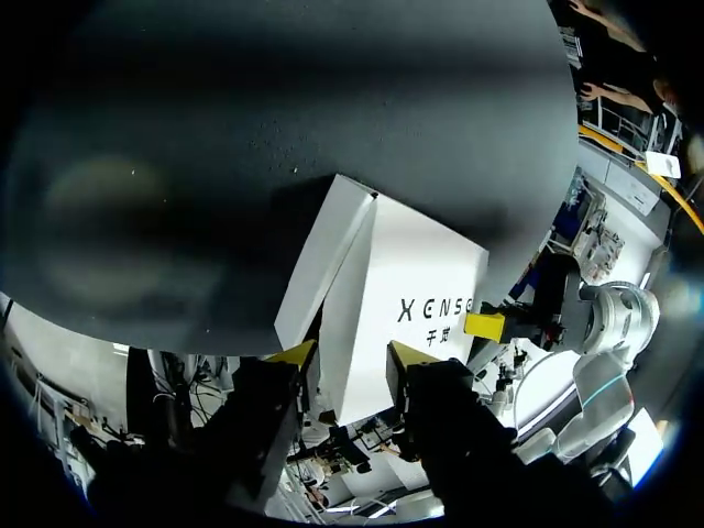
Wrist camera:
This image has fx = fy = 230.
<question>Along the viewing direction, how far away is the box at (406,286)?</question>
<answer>About 14.0 centimetres.</answer>
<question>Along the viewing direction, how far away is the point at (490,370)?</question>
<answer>About 325.1 centimetres.</answer>
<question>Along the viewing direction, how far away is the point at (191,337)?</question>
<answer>About 15.7 centimetres.</answer>
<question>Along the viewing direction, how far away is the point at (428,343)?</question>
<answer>About 17.0 centimetres.</answer>
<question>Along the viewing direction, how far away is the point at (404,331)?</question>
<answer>About 14.5 centimetres.</answer>
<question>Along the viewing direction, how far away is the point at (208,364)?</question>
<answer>About 87.3 centimetres.</answer>
